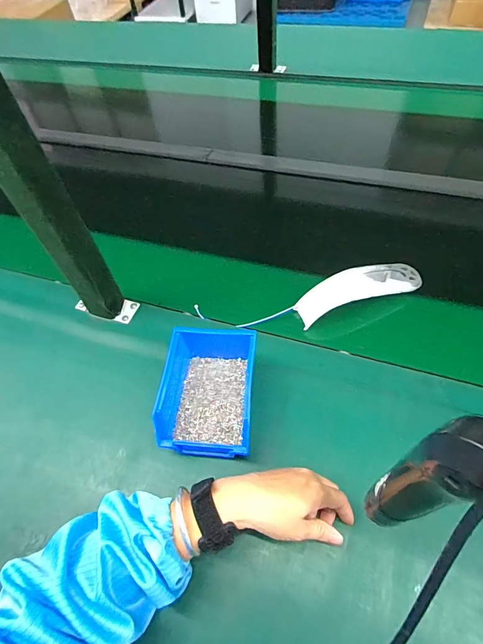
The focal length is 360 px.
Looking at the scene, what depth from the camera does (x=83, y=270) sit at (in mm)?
475

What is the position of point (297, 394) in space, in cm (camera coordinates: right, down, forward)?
(7.4, 9.7, 48.0)

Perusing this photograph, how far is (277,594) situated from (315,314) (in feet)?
1.110

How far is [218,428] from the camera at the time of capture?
1.425ft

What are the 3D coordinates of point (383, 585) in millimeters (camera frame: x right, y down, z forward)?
(139, 260, 354)

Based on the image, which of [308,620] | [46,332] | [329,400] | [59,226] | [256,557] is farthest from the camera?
[46,332]

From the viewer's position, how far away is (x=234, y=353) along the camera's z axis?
1.630 ft

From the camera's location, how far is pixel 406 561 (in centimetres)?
36.4

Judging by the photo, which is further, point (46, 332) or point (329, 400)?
point (46, 332)

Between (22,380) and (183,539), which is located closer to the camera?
(183,539)

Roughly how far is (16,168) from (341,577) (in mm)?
523

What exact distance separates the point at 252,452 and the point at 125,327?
0.271 metres

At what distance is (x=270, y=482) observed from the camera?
347mm

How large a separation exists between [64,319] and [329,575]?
0.503 meters

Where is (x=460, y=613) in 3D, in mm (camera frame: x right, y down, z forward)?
(206, 275, 339)

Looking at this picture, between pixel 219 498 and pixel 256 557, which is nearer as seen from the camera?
pixel 219 498

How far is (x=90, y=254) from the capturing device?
0.473 metres

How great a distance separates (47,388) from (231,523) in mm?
332

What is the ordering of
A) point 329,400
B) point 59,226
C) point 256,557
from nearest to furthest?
point 256,557 < point 59,226 < point 329,400

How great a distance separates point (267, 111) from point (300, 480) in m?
1.074

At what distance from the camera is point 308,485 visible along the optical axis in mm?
346

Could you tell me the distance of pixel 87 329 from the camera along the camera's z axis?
561mm

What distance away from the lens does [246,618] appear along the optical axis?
13.65 inches
